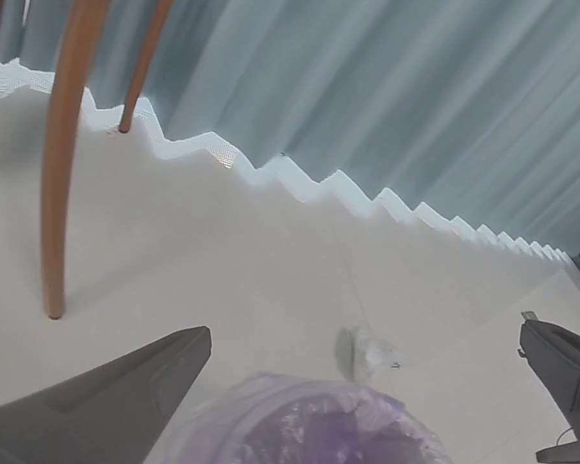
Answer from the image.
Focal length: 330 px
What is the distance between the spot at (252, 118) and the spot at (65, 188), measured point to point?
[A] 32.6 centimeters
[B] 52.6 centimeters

B

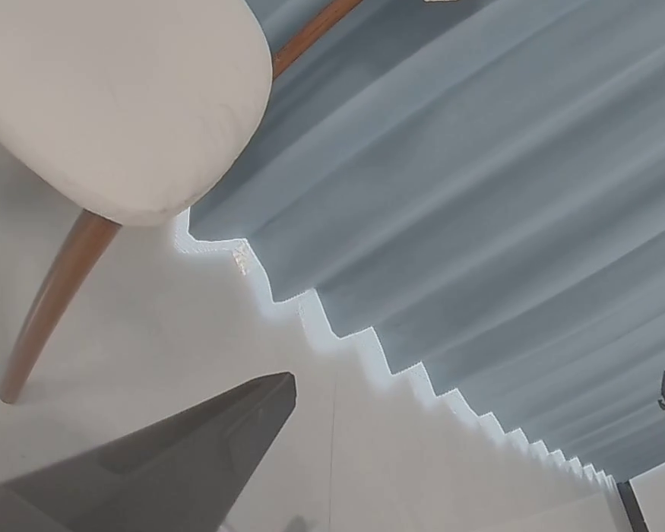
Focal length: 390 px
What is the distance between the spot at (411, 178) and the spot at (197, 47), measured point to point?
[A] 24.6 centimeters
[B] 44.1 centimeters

B

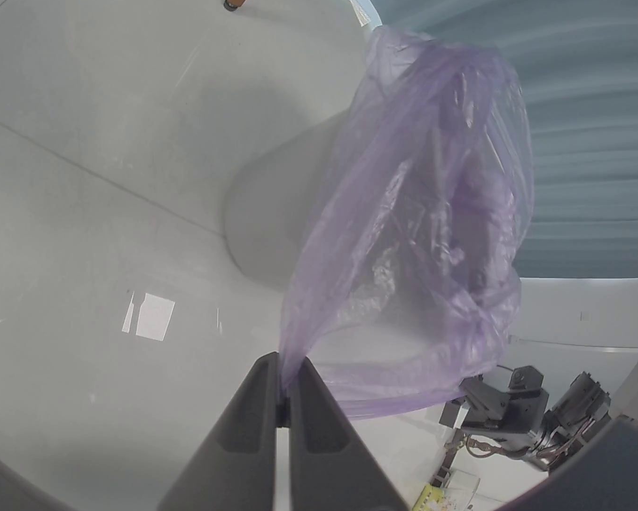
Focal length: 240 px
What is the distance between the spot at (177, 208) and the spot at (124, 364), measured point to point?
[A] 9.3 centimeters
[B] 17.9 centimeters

B

